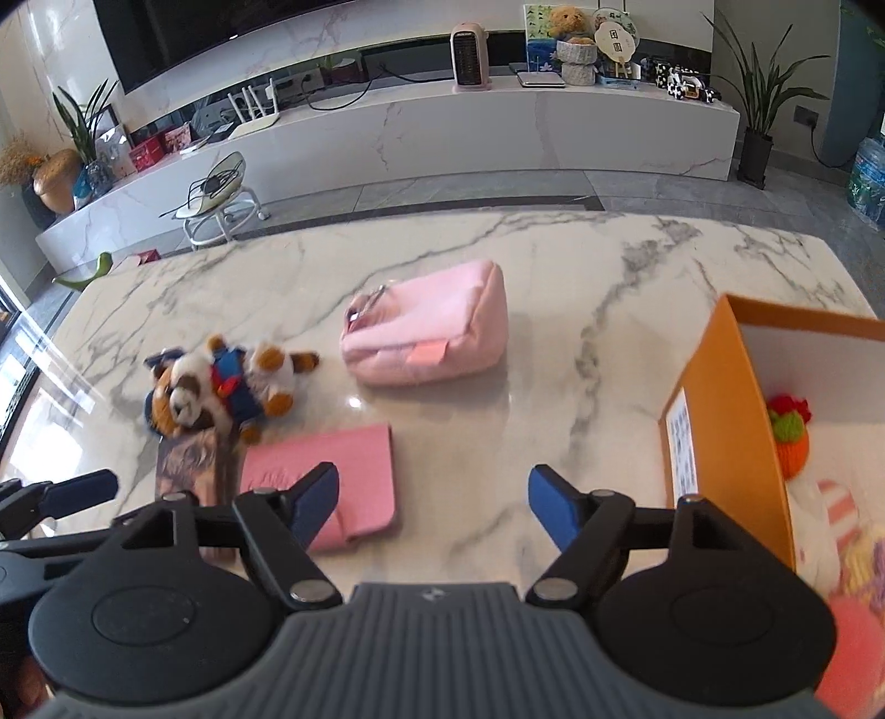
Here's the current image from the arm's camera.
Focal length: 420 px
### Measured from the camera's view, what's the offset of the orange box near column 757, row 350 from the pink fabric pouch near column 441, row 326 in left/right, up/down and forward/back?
right: 17.1 centimetres, down: 1.5 centimetres, back: 6.6 centimetres

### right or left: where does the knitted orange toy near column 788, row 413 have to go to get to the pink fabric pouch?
left

